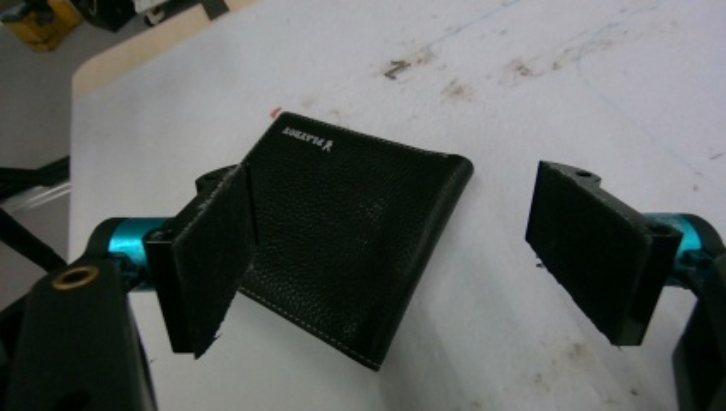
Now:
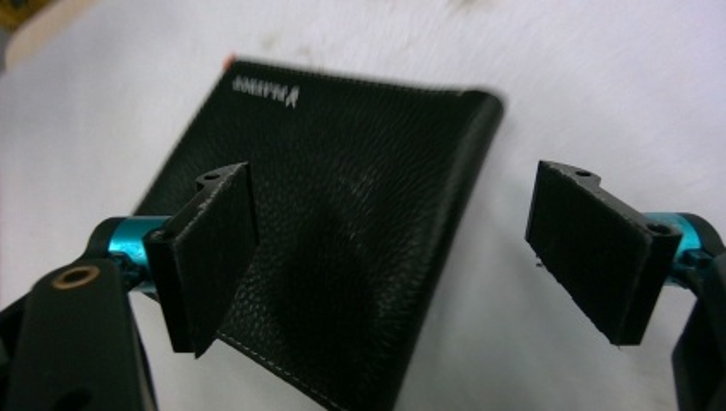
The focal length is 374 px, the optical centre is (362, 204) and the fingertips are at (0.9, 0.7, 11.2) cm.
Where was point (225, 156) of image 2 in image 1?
[275, 182]
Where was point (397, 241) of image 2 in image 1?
[395, 248]
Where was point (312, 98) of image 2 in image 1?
[343, 147]
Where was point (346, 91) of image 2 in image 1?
[367, 145]
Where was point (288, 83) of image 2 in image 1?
[325, 134]
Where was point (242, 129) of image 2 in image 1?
[289, 164]
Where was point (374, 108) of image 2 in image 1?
[386, 159]
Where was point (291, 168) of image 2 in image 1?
[324, 194]
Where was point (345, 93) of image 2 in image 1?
[366, 146]
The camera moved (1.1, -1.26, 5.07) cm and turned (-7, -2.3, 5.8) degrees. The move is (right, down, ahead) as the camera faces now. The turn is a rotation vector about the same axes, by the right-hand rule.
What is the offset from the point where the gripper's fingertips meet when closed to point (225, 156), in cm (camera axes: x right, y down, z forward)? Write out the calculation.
Match in image 1: (275, 182)
Lens distortion: small
Without the rotation = (275, 182) rotated by (7, 2.3, -5.8) degrees = (286, 144)
Parallax in x = 286 − 225 = 61 px
Pixels from centre = 286 − 362 = -76 px
Depth = (focal length × move right − pixels from centre × move ahead) ÷ parallax = (374 × 1.1 − (-76) × 5.07) ÷ 61 = (411.4 − (-385.32)) ÷ 61 = 796.72 ÷ 61 = 13.1 cm
Right of the camera = (x − centre x) × depth ÷ focal length = (225 − 362) × 13.1 ÷ 374 = -4.8 cm
Down from the camera = (y − centre y) × depth ÷ focal length = (156 − 204) × 13.1 ÷ 374 = -1.7 cm
From the fingertips = (right, down, depth) − fingertips = (-4.8, -1.7, 13.1) − (0.9, 0.7, 11.2) = (-5.7, -2.4, 1.9) cm
If I closed now, would that point be between the fingertips? no
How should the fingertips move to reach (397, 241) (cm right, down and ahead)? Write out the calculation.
Match in image 1: (395, 248)
Lens distortion: small
Without the rotation = (395, 248) rotated by (7, 2.3, -5.8) degrees = (412, 198)
Parallax in y = 198 − 241 = -43 px
Pixels from centre = 198 − 204 = -6 px
Depth = (focal length × move down − pixels from centre × move ahead) ÷ parallax = (374 × (-1.26) − (-6) × 5.07) ÷ (-43) = (-471.24 − (-30.42)) ÷ (-43) = -440.82 ÷ (-43) = 10.3 cm
Right of the camera = (x − centre x) × depth ÷ focal length = (397 − 362) × 10.3 ÷ 374 = 1.0 cm
Down from the camera = (y − centre y) × depth ÷ focal length = (241 − 204) × 10.3 ÷ 374 = 1.0 cm
From the fingertips = (right, down, depth) − fingertips = (1.0, 1.0, 10.3) − (0.9, 0.7, 11.2) = (0.1, 0.3, -0.9) cm
If I closed now, would that point be between the fingertips? yes
